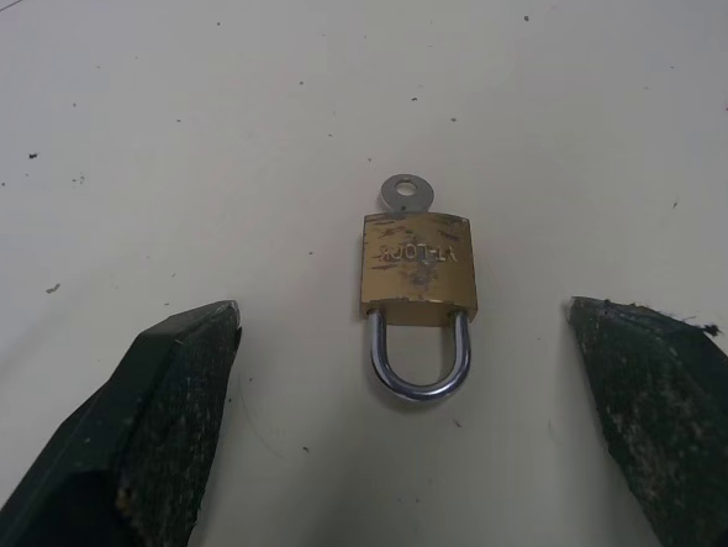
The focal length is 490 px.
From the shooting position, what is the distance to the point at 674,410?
6.8 centimetres

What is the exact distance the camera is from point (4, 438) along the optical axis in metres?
0.097

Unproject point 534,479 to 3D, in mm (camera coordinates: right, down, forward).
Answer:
(32, 39, 92)

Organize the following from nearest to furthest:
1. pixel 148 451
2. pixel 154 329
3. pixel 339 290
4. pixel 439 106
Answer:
pixel 148 451, pixel 154 329, pixel 339 290, pixel 439 106

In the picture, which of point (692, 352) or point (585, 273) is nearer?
point (692, 352)

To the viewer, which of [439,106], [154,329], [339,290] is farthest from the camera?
[439,106]

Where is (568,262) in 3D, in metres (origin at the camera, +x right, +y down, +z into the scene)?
(0.049, -0.003, 0.117)

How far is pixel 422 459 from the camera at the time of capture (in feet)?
0.309

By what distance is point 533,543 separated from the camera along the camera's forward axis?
3.39 inches

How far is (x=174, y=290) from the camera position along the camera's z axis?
0.115 m

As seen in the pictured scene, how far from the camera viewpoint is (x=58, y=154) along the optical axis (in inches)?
5.57

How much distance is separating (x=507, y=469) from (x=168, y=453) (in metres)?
0.062

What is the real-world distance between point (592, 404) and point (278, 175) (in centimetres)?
9.5

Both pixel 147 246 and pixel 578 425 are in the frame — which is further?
pixel 147 246

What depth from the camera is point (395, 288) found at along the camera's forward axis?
3.79 inches

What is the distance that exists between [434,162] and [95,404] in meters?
0.102

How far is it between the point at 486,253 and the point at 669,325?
49 mm

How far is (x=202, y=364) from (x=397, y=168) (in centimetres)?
7.7

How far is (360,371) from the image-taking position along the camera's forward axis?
0.340 feet

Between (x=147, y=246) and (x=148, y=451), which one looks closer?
(x=148, y=451)

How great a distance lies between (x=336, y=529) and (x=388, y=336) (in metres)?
0.038

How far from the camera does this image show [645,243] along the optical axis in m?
0.120

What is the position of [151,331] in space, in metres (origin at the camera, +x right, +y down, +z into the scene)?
(-0.037, 0.010, 0.085)
